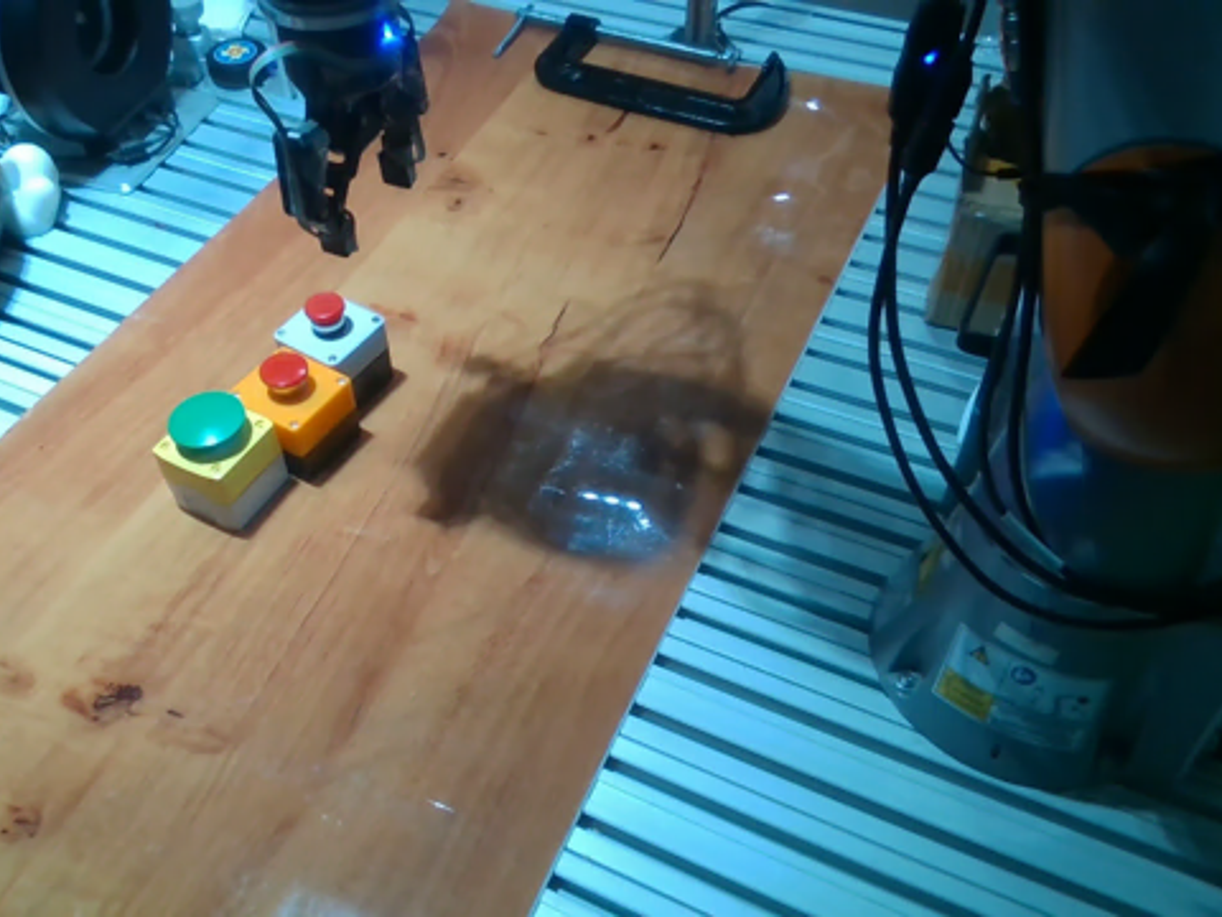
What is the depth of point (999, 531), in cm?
68.5
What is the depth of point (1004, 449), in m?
0.696
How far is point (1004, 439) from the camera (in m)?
0.698
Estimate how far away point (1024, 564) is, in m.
0.674
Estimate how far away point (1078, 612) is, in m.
0.666
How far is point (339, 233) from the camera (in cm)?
79.9
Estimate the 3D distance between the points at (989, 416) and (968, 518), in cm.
6.6
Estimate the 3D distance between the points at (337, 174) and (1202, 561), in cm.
57.0
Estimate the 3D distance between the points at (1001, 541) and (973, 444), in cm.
6.9
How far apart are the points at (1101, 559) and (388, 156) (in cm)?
54.3
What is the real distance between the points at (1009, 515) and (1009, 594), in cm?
4.7
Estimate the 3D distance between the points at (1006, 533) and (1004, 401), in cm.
8.4
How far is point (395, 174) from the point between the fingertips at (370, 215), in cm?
4.4
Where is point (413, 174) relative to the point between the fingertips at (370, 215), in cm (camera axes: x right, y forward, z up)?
3.0, 1.6, 3.3
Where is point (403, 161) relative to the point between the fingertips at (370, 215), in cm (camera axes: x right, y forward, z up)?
2.3, 0.9, 4.1
